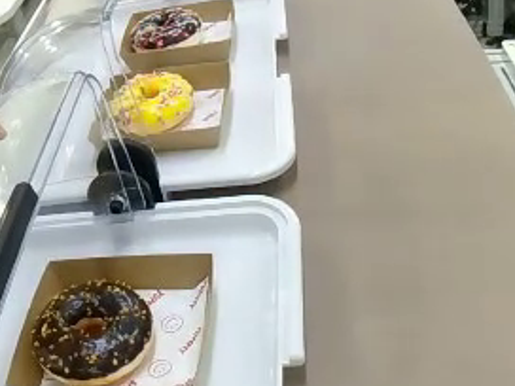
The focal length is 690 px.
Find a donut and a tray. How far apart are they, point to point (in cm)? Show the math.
Donut: at (91, 337), depth ≈ 50.5 cm
Tray: at (254, 150), depth ≈ 66.0 cm
Difference in the image plane ≈ 21.7 cm
Depth difference = 66.0 - 50.5 = 15.5 cm
Straight-line distance = √(difference in the image plane² + depth difference²) = √(21.7² + 15.5²) = 26.7 cm
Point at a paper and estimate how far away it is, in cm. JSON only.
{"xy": [178, 309], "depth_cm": 54.1}
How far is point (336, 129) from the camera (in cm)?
68.2
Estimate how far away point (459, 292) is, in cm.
50.9
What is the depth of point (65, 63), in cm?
51.6
